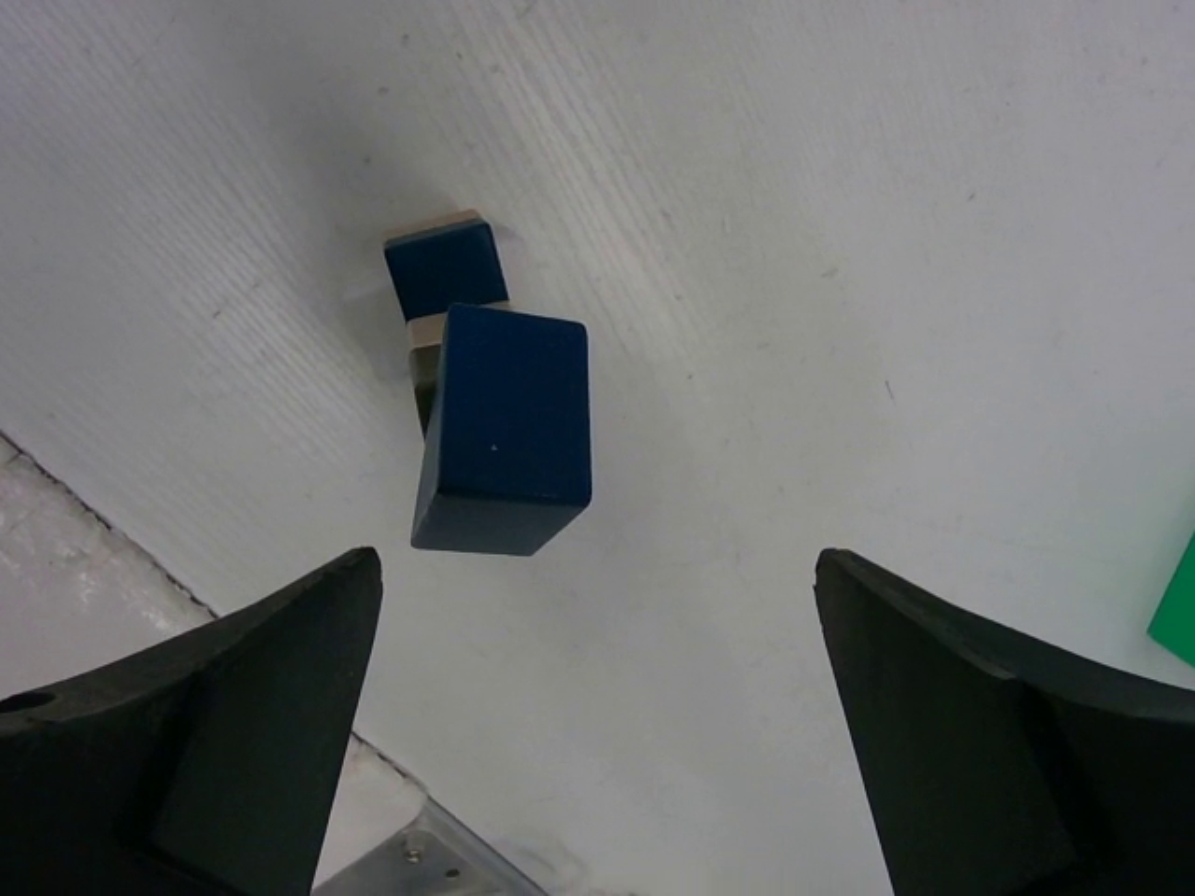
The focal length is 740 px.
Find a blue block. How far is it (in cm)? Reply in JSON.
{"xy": [508, 476], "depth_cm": 13.5}
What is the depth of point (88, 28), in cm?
19.0
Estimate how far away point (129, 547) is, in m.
0.24
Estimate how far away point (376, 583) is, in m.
0.15
